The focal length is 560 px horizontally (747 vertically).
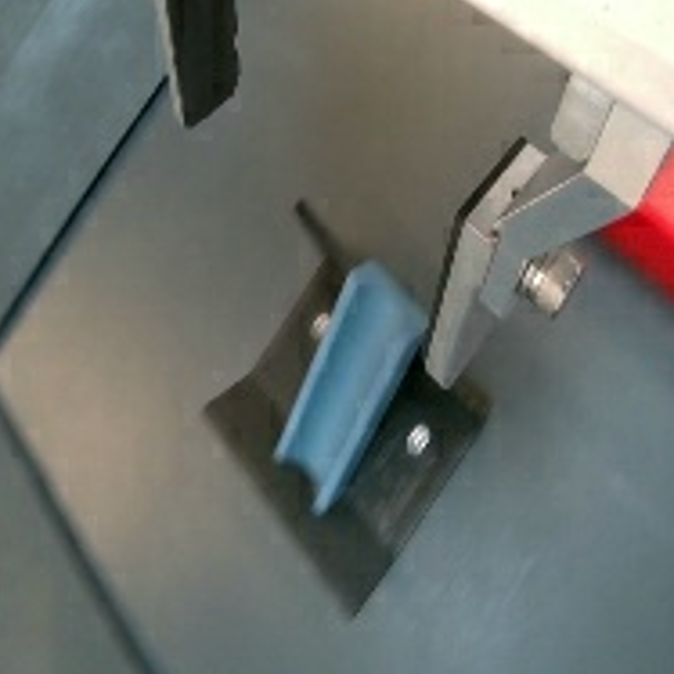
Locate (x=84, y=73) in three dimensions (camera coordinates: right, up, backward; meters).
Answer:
(-0.178, 0.139, -0.377)

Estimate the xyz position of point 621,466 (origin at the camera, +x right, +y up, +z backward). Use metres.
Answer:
(0.148, -0.051, -0.307)

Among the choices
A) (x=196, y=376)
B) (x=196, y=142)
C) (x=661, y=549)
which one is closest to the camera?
(x=661, y=549)

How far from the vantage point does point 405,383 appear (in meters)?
0.329

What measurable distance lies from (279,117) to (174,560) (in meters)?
0.229

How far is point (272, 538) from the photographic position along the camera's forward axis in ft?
1.117

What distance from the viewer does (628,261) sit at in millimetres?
320

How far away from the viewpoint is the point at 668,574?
0.296 meters

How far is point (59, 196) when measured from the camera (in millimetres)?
392

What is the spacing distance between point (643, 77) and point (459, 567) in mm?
272

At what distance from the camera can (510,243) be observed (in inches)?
4.32

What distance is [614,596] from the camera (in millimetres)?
300

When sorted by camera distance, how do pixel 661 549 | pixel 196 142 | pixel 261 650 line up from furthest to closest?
1. pixel 196 142
2. pixel 261 650
3. pixel 661 549

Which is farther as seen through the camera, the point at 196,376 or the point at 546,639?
the point at 196,376

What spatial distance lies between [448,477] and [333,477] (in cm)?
6.6

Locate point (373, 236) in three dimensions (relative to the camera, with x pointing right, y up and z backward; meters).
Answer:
(0.022, 0.047, -0.353)

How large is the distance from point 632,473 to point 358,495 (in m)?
0.143

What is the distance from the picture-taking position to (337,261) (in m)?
0.294

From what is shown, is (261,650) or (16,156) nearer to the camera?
(261,650)

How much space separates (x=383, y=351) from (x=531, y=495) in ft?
0.357

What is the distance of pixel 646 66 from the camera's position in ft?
0.237

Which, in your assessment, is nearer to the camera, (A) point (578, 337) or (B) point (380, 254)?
(A) point (578, 337)

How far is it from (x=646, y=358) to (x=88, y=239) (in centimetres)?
36.3
